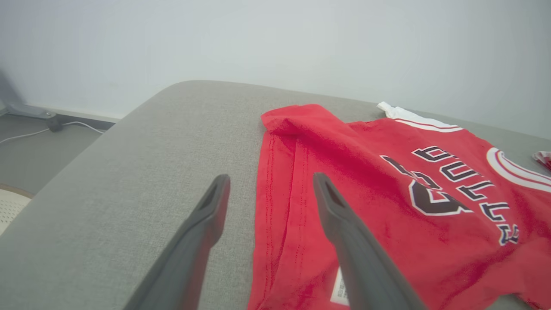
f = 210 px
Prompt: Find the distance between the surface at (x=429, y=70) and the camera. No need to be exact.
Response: About 60 centimeters.

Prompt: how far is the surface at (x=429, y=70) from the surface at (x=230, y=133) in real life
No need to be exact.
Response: approx 63 centimeters

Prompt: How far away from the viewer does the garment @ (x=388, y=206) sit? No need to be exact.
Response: 23 centimeters from the camera.

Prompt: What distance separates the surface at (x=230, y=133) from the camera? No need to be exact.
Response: It's about 32 centimeters away.

